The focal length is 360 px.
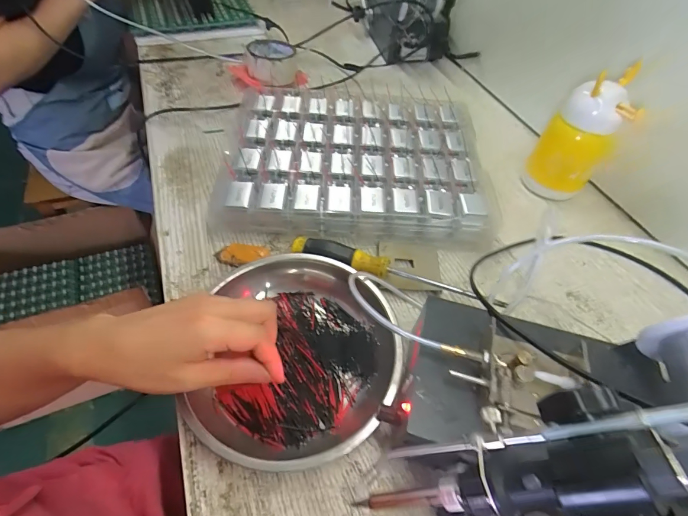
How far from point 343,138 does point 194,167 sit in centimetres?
20.3

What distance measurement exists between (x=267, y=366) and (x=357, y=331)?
11.3 cm

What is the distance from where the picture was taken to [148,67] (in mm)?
624

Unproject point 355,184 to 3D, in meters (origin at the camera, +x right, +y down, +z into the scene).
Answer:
(0.014, -0.085, 0.421)

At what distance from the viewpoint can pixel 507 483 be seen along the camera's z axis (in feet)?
0.511

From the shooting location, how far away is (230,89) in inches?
24.07

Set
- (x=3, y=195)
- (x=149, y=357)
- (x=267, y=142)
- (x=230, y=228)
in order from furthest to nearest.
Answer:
(x=3, y=195) → (x=267, y=142) → (x=230, y=228) → (x=149, y=357)

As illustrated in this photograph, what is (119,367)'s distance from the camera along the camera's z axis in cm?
23.1

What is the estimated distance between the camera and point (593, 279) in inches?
16.04

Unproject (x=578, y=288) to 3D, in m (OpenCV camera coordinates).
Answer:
(0.258, 0.033, 0.398)

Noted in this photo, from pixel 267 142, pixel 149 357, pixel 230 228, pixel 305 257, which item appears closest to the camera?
pixel 149 357

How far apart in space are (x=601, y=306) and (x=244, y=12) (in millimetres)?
787

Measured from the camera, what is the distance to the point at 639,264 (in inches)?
16.66

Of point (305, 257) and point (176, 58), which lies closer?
point (305, 257)

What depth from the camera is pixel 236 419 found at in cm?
29.8

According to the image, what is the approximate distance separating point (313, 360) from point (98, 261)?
2.663 ft

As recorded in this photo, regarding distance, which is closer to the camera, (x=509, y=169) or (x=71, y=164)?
(x=509, y=169)

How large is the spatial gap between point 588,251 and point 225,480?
17.69 inches

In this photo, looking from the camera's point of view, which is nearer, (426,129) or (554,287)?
(554,287)

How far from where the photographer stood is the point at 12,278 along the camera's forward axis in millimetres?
826

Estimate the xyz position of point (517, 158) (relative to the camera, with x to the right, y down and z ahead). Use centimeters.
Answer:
(24.8, -14.3, 52.1)

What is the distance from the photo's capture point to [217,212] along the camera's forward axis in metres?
0.402

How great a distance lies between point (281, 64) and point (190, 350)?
0.512 metres
